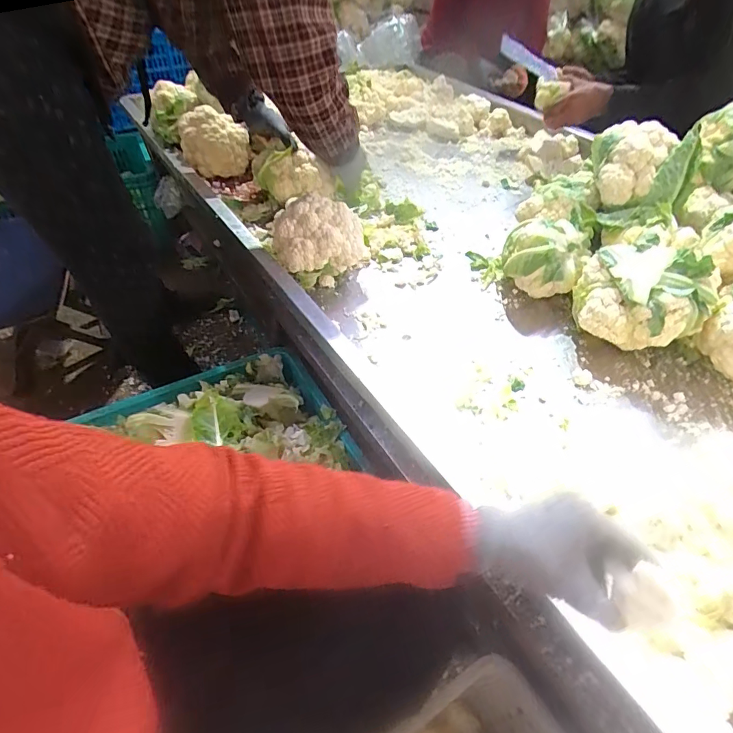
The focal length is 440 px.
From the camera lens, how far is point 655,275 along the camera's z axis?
0.657 metres

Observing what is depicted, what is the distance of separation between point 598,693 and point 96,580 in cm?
43.0

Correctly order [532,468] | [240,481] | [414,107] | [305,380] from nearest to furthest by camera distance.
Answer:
[240,481], [532,468], [305,380], [414,107]

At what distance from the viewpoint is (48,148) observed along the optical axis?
24.39 inches

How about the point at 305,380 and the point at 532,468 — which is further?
the point at 305,380

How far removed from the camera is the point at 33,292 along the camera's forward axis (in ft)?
3.812

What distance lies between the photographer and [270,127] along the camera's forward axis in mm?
922

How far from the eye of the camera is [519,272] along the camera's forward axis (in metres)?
0.778

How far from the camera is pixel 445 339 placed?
748 mm

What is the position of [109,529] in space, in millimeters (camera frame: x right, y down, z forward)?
(-128, 81, 222)

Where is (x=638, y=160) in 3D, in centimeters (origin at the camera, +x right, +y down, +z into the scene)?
(46.9, -35.4, 76.6)

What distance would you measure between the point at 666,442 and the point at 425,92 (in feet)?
4.203

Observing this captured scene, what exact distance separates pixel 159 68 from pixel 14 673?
2.017 meters

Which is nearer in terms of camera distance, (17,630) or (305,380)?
(17,630)

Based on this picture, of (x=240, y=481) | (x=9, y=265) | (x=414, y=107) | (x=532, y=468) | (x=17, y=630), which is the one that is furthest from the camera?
(x=414, y=107)

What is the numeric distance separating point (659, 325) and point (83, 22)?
3.055 feet

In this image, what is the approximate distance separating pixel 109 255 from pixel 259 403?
0.353 metres

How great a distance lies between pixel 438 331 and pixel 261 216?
45.8 cm

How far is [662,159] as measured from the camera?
76.9 centimetres

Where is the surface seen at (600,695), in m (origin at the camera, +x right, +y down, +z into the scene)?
(0.210, 0.295, 0.399)

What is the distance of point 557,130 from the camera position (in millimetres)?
1181

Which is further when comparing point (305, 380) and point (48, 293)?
point (48, 293)

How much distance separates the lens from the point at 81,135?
640 mm
